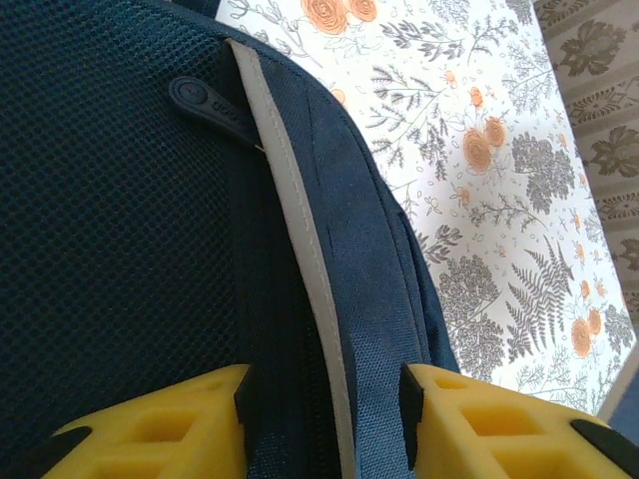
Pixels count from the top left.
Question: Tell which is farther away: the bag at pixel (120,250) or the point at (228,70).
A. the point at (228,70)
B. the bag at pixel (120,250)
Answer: A.

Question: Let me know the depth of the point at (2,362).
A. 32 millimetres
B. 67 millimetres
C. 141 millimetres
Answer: B.

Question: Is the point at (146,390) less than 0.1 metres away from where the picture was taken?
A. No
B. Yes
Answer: B.

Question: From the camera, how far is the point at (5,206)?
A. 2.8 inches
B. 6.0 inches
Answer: A.

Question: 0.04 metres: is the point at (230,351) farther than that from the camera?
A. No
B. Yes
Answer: B.

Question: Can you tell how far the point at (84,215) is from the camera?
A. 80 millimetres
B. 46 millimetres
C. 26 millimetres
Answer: A.

